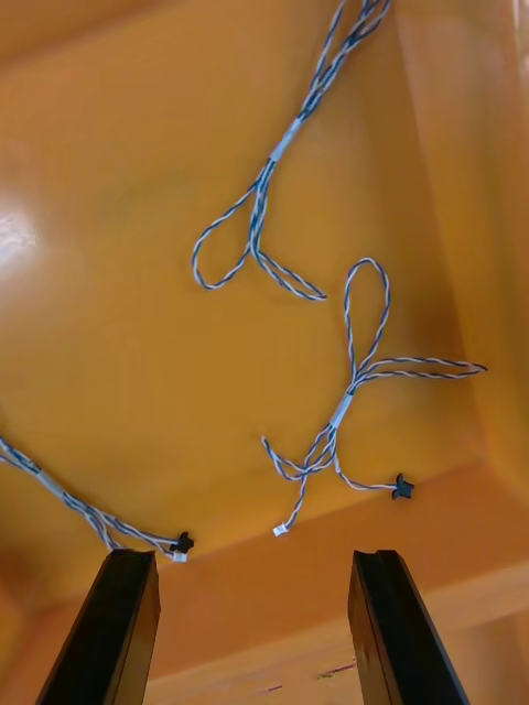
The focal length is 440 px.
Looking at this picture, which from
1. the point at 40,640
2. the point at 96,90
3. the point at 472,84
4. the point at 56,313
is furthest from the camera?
the point at 40,640

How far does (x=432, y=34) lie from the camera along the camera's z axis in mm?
169

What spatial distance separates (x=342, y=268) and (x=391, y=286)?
27 mm

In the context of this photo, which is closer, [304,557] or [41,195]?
[41,195]

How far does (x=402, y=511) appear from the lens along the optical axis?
0.246 meters

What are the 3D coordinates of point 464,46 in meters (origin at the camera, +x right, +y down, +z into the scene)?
(0.076, -0.111, 0.157)

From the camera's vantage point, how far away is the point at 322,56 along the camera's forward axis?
18.0cm

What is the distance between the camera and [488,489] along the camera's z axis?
0.782ft

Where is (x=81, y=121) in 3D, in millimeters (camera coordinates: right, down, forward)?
(-74, -98, 183)

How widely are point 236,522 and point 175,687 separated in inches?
3.29

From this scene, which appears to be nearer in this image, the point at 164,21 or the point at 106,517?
the point at 164,21

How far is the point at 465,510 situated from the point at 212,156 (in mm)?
220

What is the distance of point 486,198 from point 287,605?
0.694 feet

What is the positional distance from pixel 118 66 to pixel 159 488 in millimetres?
207

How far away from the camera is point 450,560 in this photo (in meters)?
0.211

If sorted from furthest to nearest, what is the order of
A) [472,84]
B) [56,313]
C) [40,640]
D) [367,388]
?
[40,640] > [367,388] > [56,313] > [472,84]

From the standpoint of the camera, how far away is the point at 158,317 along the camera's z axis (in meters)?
0.213

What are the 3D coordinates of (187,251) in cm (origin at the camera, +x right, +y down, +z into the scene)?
(-3.1, -4.7, 20.3)

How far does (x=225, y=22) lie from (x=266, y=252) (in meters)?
0.094

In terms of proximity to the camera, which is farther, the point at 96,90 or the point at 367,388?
the point at 367,388

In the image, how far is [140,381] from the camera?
223 millimetres

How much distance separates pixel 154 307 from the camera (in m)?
0.211

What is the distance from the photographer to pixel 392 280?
0.214 m
